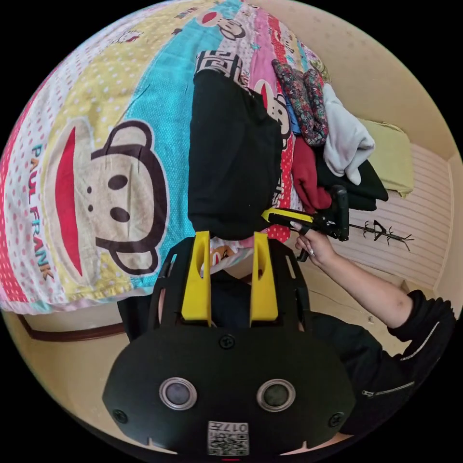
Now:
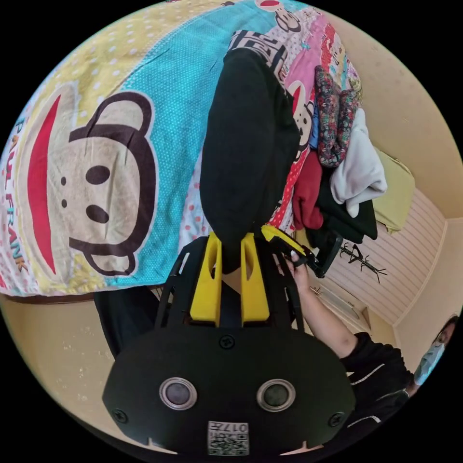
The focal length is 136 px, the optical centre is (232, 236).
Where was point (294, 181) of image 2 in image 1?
[290, 167]
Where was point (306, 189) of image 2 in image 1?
[303, 170]
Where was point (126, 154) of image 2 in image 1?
[138, 164]
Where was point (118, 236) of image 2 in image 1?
[140, 233]
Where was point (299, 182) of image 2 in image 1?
[295, 167]
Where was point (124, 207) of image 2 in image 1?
[142, 207]
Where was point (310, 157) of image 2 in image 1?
[298, 143]
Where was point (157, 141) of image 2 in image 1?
[160, 152]
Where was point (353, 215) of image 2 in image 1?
[357, 183]
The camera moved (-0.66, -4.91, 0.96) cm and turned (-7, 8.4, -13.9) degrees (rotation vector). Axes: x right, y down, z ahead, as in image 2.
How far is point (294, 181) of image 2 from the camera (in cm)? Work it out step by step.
Match in image 1: (290, 167)
Lens distortion: too large to triangulate
Depth ~ 34.0 cm
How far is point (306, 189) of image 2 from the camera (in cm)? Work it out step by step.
Match in image 1: (303, 170)
Lens distortion: too large to triangulate
Depth ~ 32.9 cm
